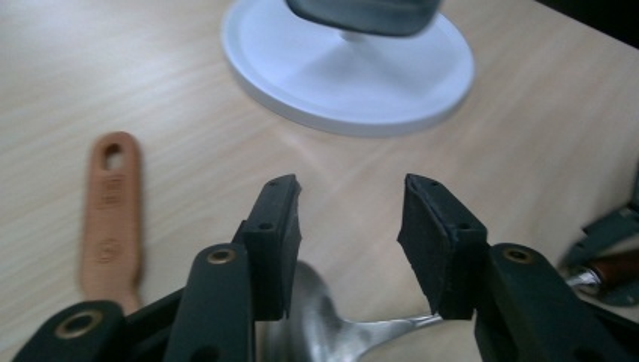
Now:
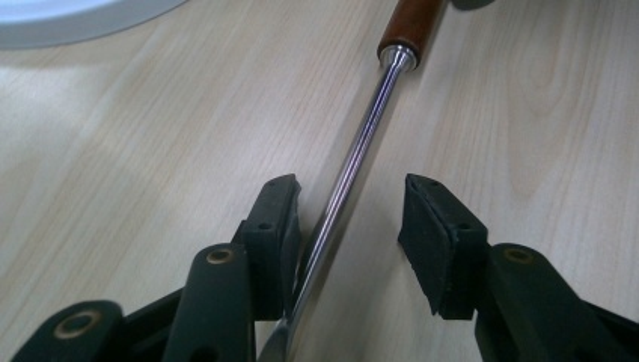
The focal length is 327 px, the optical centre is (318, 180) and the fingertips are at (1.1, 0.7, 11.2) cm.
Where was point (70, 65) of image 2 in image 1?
[333, 145]
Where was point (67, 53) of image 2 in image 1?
[333, 138]
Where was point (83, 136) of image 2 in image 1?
[331, 192]
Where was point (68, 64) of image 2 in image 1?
[332, 144]
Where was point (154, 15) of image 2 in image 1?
[388, 135]
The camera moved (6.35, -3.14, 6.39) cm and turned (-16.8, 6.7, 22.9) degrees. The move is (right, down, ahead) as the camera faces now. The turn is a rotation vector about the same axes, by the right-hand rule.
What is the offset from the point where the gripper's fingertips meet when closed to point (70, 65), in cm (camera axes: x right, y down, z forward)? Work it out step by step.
Same point in image 1: (333, 145)
Lens distortion: small
With the camera's turn undone = (333, 145) rotated by (16.8, -6.7, -22.9) degrees = (259, 49)
Disparity in x = 259 − 70 = 189 px
Pixels from centre = 259 − 318 = -59 px
Depth = (focal length × move right − pixels from centre × move ahead) ÷ disparity = (327 × 6.35 − (-59) × 6.39) ÷ 189 = (2076.45 − (-377.01)) ÷ 189 = 2453.46 ÷ 189 = 13.0 cm
Right of the camera = (x − centre x) × depth ÷ focal length = (70 − 318) × 13.0 ÷ 327 = -9.9 cm
Down from the camera = (y − centre y) × depth ÷ focal length = (65 − 180) × 13.0 ÷ 327 = -4.6 cm
From the fingertips = (right, down, depth) − fingertips = (-9.9, -4.6, 13.0) − (1.1, 0.7, 11.2) = (-11.0, -5.3, 1.8) cm
Between the fingers? no
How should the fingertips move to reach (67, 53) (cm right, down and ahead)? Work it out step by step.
Same point in image 1: (333, 138)
Lens distortion: small
With the camera's turn undone = (333, 138) rotated by (16.8, -6.7, -22.9) degrees = (256, 41)
Disparity in x = 256 − 67 = 189 px
Pixels from centre = 256 − 318 = -62 px
Depth = (focal length × move right − pixels from centre × move ahead) ÷ disparity = (327 × 6.35 − (-62) × 6.39) ÷ 189 = (2076.45 − (-396.18)) ÷ 189 = 2472.63 ÷ 189 = 13.1 cm
Right of the camera = (x − centre x) × depth ÷ focal length = (67 − 318) × 13.1 ÷ 327 = -10.1 cm
Down from the camera = (y − centre y) × depth ÷ focal length = (53 − 180) × 13.1 ÷ 327 = -5.1 cm
From the fingertips = (right, down, depth) − fingertips = (-10.1, -5.1, 13.1) − (1.1, 0.7, 11.2) = (-11.2, -5.8, 1.9) cm
Between the fingers? no
